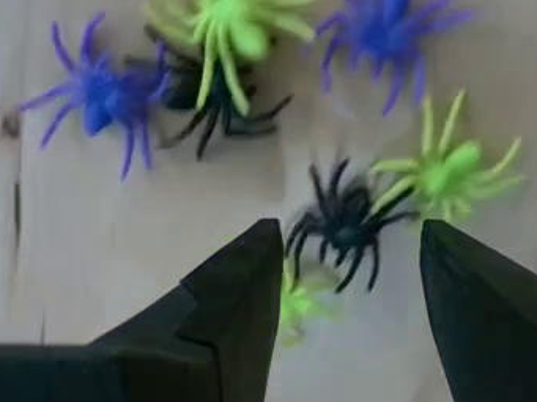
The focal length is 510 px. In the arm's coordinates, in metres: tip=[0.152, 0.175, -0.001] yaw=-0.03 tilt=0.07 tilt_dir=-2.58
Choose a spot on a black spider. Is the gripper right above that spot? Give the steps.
Black spider: pixel (339, 218)
Spot straight below the gripper: (356, 221)
Error right in the picture ≈ -0.004 m
Error up in the picture ≈ 0.001 m
Picture right, in the arm's axes = (cos(yaw), sin(yaw)) = (cos(-0.03), sin(-0.03)) = (1.000, -0.030)
Picture up, in the arm's axes = (-sin(yaw), cos(yaw)) = (0.030, 1.000)
Move = error right × picture right + error up × picture up = -0.004 × (1.000, -0.030) + 0.001 × (0.030, 1.000) = (-0.004, 0.001) m
New position = tip + move = (0.152, 0.175) + (-0.004, 0.001) = (0.148, 0.176) m
Distance to move = √((-0.004)² + 0.001²) = 0.004 m
Lined up (within 0.02 m)? 0.004 < 0.02, so yes
